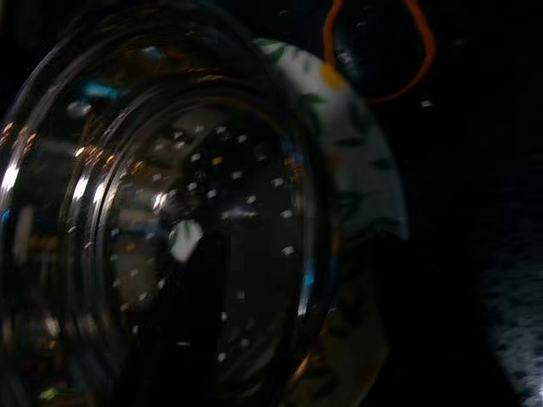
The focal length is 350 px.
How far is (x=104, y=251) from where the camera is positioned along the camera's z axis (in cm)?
18.1

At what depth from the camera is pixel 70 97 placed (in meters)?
0.15

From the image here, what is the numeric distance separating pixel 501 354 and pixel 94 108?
0.616ft

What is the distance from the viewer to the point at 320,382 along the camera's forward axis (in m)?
0.12

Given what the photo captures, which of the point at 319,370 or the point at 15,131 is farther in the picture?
the point at 15,131

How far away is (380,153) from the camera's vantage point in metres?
0.12

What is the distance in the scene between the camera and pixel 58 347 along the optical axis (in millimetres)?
162

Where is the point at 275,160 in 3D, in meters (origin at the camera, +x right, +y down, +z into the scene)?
(0.001, -0.016, 0.139)

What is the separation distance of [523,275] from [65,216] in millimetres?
198

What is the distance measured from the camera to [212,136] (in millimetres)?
157

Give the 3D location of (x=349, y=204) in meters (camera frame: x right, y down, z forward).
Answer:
(0.029, 0.001, 0.127)

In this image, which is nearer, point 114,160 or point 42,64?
point 42,64

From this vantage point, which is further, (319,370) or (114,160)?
(114,160)

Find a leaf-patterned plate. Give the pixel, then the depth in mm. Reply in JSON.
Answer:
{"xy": [366, 197], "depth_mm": 124}

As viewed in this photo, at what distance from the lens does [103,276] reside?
180 millimetres

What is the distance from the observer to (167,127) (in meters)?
0.17

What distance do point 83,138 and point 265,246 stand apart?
0.10 metres

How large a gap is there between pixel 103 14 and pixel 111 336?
0.15 metres
